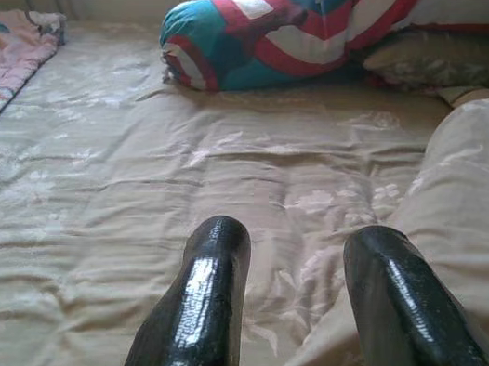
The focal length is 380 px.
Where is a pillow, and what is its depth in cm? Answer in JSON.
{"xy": [414, 58], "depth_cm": 83.7}
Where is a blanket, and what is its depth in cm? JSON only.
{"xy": [15, 41], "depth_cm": 97.6}
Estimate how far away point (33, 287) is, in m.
0.423
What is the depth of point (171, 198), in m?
0.573
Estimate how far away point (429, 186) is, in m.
0.477
